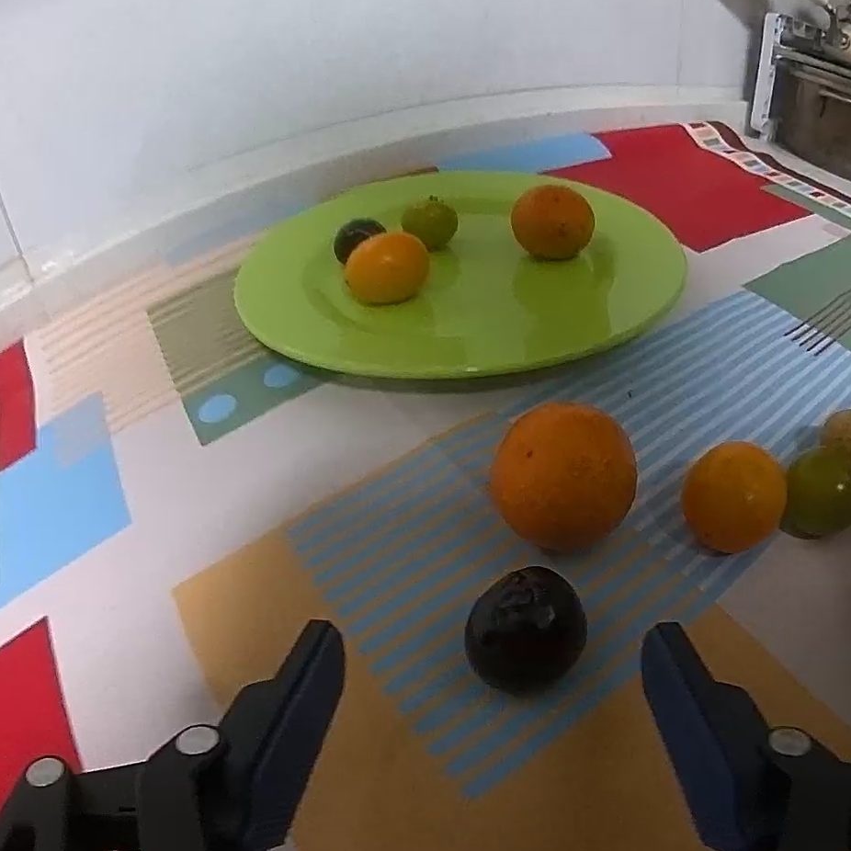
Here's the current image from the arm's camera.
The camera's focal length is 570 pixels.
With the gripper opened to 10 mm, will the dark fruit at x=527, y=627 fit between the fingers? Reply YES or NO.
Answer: NO
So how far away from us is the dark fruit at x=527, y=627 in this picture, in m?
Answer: Roughly 0.122 m
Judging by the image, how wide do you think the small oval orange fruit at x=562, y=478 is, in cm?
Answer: Roughly 3.8 cm
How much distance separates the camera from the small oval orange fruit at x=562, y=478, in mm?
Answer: Roughly 141 mm
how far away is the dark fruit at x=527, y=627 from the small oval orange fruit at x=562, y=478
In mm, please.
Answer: Roughly 39 mm
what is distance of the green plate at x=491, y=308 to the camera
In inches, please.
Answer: Roughly 9.5 in
